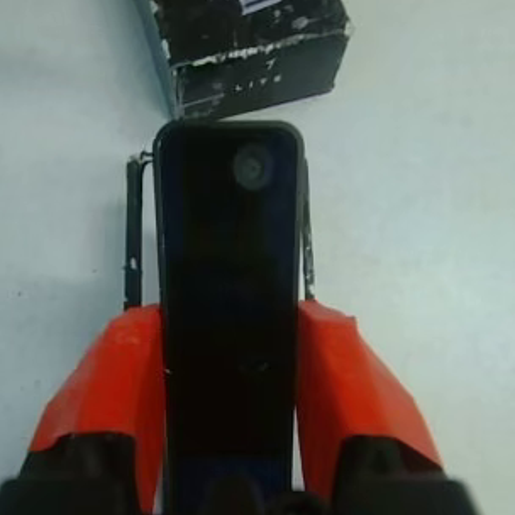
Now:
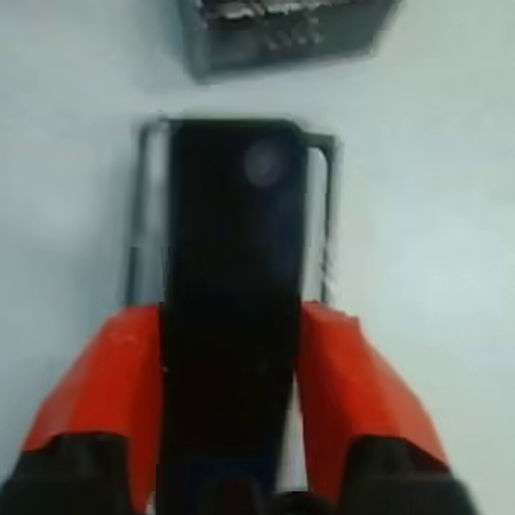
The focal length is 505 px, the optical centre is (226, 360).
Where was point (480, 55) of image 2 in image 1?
[426, 81]
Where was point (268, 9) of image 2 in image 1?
[228, 55]
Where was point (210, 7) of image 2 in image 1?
[178, 57]
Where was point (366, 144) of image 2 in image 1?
[332, 166]
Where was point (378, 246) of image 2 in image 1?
[353, 254]
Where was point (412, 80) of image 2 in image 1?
[367, 108]
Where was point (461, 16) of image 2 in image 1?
[405, 50]
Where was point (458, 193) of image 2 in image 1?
[422, 201]
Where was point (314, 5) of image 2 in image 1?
[268, 49]
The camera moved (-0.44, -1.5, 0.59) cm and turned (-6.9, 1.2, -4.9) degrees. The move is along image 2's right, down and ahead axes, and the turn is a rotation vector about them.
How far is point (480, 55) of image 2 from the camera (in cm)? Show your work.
In image 1: (426, 81)
Lens distortion: small
Without the rotation = (426, 81) rotated by (6.9, -1.2, 4.9) degrees = (456, 18)
Disparity in y = 18 - 55 = -37 px
Pixels from centre = 18 - 360 = -342 px
Depth = (focal length × move down - pixels from centre × move ahead) / disparity = (505 × (-1.5) - (-342) × 0.59) / (-37) = (-757.5 - (-201.78)) / (-37) = -555.72 / (-37) = 15.0 cm
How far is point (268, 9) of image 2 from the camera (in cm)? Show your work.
In image 1: (228, 55)
Lens distortion: small
Without the rotation = (228, 55) rotated by (6.9, -1.2, 4.9) degrees = (248, -34)
Disparity in y = -34 - 9 = -43 px
Pixels from centre = -34 - 360 = -394 px
Depth = (focal length × move down - pixels from centre × move ahead) / disparity = (505 × (-1.5) - (-394) × 0.59) / (-43) = (-757.5 - (-232.46)) / (-43) = -525.04 / (-43) = 12.2 cm
